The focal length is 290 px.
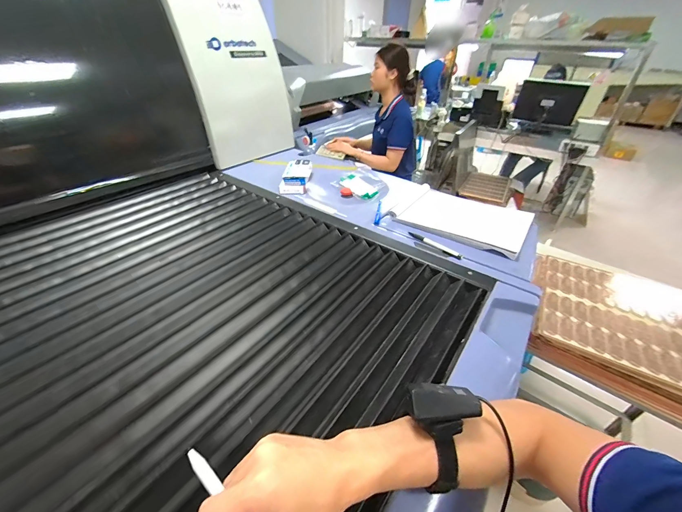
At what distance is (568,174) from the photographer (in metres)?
2.223

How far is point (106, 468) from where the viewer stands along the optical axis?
33.3 centimetres

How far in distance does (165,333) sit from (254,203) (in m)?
0.440

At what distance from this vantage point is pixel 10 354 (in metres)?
0.436

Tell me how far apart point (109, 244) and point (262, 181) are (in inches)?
17.29

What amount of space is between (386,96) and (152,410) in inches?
64.65

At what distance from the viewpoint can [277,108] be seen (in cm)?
107.6

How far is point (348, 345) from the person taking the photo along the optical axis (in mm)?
469

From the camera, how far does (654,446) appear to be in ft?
3.602

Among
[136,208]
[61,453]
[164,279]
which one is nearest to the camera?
[61,453]

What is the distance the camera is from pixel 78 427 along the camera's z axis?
0.359 meters

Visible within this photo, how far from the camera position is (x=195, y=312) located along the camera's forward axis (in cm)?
52.3

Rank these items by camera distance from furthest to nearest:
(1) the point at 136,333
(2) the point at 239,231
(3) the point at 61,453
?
1. (2) the point at 239,231
2. (1) the point at 136,333
3. (3) the point at 61,453

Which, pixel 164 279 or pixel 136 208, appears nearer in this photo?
pixel 164 279

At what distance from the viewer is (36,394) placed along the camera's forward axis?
0.392m

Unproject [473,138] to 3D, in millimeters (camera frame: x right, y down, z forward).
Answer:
(1089, -965, 2383)

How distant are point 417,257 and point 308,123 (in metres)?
1.858

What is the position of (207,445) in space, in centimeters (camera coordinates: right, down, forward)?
(-16.2, 22.8, 35.0)

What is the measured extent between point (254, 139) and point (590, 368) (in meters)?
1.170

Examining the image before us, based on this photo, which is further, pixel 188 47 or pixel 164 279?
pixel 188 47

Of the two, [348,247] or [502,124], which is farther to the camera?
[502,124]

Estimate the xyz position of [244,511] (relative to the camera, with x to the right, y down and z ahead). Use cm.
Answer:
(-7.0, 18.5, 21.0)

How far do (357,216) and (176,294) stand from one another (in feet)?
1.482
